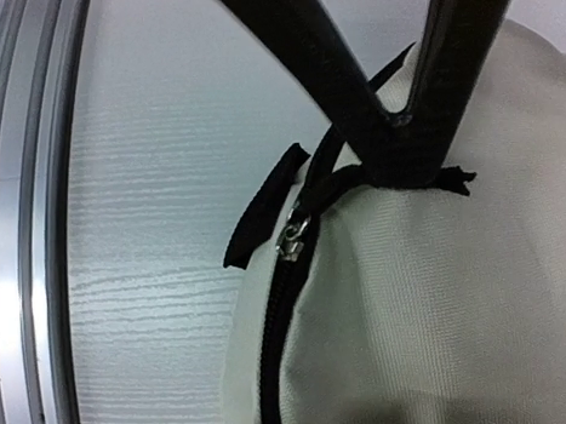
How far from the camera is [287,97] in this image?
0.741ft

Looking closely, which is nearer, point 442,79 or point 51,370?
point 442,79

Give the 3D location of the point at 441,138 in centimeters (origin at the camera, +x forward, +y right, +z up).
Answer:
(8.7, 3.5, 1.7)

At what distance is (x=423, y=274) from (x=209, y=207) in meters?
0.127

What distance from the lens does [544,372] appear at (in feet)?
0.381

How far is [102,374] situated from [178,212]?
9.9 centimetres

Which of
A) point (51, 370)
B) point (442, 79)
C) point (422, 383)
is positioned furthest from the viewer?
point (51, 370)

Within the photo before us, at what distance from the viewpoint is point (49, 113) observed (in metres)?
0.214

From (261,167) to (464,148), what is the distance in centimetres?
11.2

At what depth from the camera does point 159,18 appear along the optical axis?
233 millimetres

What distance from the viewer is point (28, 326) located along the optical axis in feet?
0.639

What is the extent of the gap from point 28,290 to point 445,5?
22.8 centimetres

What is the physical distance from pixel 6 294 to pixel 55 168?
0.251 feet

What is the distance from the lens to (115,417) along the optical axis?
0.652 ft

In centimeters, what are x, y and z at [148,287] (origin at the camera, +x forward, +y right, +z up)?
(20.9, -7.1, -3.9)

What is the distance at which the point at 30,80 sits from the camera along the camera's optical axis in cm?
21.4

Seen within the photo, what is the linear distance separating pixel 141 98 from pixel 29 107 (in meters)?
0.070

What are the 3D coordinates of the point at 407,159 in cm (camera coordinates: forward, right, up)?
(9.3, 2.9, 1.2)

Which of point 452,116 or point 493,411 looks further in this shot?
point 493,411

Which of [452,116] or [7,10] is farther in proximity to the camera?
[7,10]

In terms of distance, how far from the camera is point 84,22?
23.2cm

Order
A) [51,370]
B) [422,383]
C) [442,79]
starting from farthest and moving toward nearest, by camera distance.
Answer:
[51,370]
[422,383]
[442,79]

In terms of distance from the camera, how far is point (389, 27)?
0.770 feet
